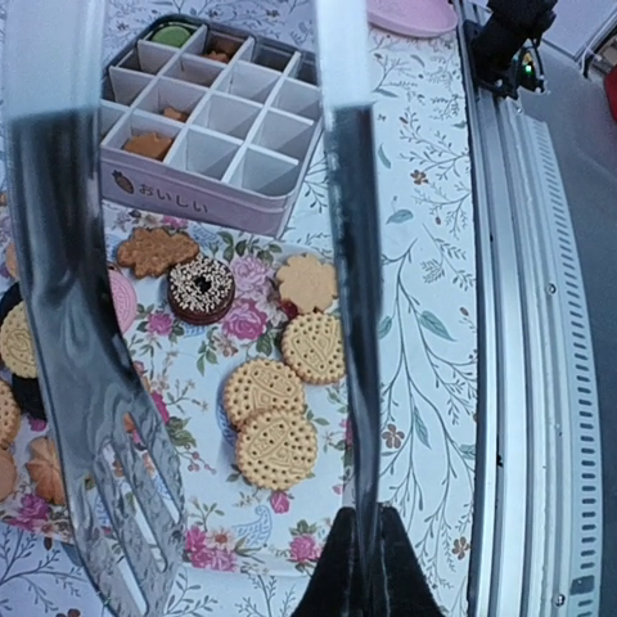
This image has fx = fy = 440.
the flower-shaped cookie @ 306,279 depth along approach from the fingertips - 21 centimeters
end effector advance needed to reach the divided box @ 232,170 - 21 centimeters
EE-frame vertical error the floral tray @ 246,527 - down 13 centimeters
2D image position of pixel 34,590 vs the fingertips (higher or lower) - lower
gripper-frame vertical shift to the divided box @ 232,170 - up 5 centimeters
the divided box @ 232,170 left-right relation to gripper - left
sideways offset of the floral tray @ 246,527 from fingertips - left 7 centimeters
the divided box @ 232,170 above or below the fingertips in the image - above
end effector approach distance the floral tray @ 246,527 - 8 centimeters
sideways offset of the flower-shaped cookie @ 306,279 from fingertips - left 4 centimeters
